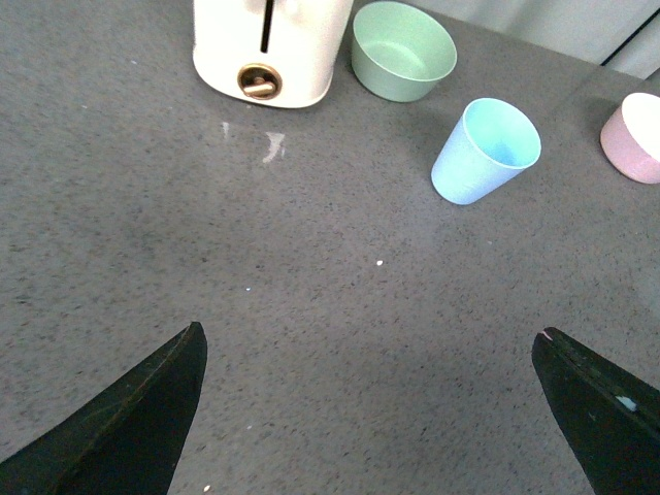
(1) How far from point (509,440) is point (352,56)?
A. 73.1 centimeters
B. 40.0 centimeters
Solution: B.
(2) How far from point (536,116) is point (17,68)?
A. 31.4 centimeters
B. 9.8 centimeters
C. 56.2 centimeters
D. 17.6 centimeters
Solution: C.
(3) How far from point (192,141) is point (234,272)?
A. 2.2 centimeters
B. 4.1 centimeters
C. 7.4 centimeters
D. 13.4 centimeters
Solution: D.
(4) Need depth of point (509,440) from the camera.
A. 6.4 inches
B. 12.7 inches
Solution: B.
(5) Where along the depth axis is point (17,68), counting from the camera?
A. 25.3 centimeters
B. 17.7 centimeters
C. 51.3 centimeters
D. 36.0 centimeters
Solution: D.
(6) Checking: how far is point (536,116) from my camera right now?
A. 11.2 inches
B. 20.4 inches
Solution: B.
